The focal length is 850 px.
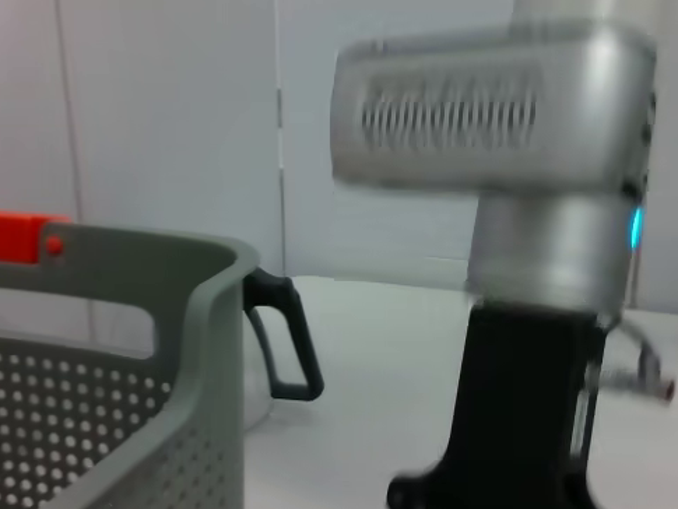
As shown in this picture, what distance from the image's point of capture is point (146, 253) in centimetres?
38.8

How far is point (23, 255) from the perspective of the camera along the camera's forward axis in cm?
41.4

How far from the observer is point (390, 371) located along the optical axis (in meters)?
0.704

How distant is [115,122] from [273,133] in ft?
1.043

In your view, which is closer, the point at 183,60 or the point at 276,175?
the point at 183,60

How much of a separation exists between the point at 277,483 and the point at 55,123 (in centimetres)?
28.1

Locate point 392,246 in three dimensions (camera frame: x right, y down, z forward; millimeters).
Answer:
(59, -9, 949)

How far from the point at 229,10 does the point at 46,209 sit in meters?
0.327

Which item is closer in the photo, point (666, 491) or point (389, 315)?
point (666, 491)

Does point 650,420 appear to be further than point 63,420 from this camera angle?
Yes

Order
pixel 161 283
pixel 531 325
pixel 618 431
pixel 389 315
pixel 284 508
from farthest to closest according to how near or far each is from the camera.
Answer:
pixel 389 315, pixel 618 431, pixel 284 508, pixel 161 283, pixel 531 325

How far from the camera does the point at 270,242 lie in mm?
963

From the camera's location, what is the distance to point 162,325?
0.394 m

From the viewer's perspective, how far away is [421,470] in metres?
0.547

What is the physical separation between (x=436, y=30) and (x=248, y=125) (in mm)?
215

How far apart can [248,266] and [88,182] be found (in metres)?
0.328

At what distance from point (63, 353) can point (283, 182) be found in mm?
573

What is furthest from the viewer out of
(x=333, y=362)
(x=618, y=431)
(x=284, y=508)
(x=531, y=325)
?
(x=333, y=362)

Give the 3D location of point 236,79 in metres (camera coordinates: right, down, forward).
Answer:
(-0.101, -0.173, 0.841)

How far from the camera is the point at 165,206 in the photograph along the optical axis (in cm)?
72.5

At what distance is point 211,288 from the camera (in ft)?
0.985

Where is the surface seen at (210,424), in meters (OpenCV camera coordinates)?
(-0.049, 0.064, 0.320)

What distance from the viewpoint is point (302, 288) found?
0.926m
